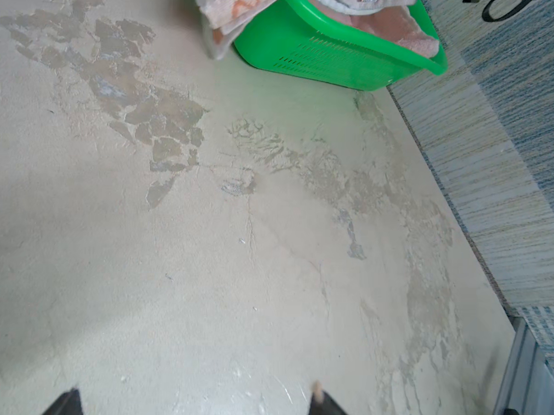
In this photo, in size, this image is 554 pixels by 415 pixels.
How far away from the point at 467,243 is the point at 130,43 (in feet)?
1.977

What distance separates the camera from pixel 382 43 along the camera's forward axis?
36.4 centimetres

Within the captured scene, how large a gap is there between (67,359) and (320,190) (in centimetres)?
29.8

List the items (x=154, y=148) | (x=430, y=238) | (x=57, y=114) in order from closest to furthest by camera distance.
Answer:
(x=57, y=114) < (x=154, y=148) < (x=430, y=238)

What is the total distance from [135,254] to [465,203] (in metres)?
0.633

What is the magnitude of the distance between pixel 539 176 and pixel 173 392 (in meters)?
0.637

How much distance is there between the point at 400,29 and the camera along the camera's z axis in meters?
0.510

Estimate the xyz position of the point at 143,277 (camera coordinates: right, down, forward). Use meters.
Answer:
(-0.092, 0.046, 0.198)

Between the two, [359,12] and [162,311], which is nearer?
[162,311]

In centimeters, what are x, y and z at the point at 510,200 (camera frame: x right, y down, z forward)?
(36.9, -1.3, 63.2)

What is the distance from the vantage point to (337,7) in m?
0.321

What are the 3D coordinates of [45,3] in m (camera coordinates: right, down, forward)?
(-0.182, -0.154, 0.204)

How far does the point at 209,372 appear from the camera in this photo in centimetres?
21.3

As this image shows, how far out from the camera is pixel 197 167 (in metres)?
0.262

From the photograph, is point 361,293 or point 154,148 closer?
point 154,148

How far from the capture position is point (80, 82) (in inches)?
8.10

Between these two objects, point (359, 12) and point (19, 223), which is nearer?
point (19, 223)

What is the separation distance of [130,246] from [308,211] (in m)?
0.203

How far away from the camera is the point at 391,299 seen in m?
0.405

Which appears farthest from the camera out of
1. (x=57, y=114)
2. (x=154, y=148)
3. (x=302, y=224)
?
(x=302, y=224)

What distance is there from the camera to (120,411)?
0.541 ft

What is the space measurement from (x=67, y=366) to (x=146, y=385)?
0.050m

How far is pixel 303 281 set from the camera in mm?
310
